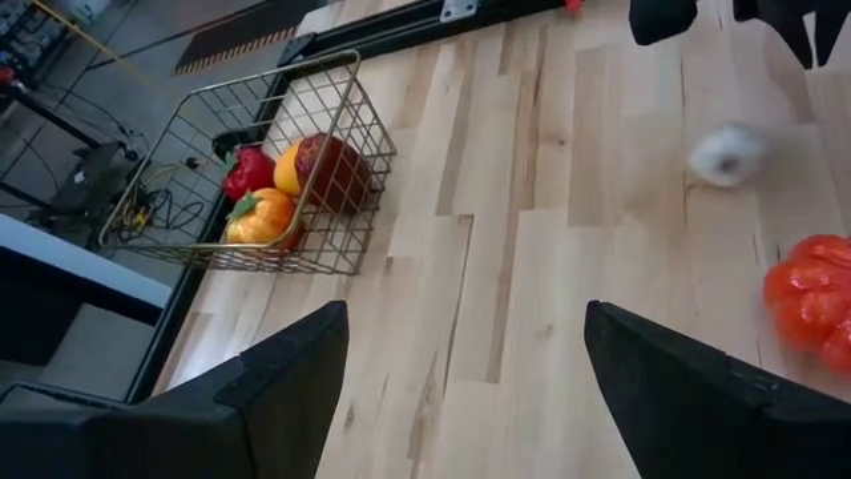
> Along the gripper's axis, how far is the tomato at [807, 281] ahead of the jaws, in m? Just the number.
0.116
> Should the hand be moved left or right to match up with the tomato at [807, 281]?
right
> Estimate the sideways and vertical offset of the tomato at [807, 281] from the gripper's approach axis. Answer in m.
0.196 right, then 0.043 down
